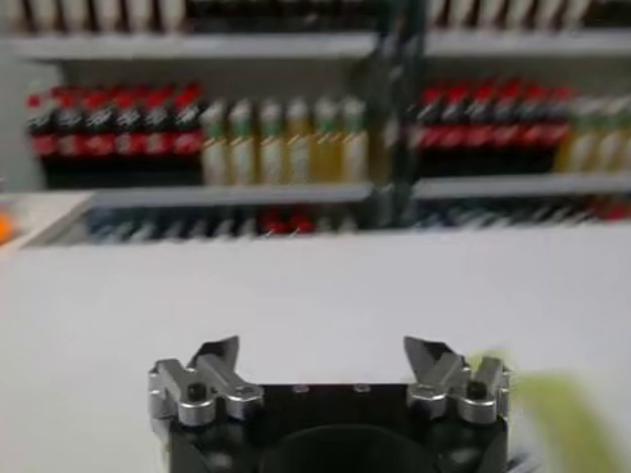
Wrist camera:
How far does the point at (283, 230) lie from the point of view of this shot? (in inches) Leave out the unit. 46.5
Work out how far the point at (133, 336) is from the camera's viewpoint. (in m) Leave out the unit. 0.404
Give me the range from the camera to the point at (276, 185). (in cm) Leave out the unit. 112.1
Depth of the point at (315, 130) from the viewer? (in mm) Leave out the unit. 1113
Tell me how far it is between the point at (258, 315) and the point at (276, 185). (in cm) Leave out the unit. 71.6
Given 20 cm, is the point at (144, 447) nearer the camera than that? No.
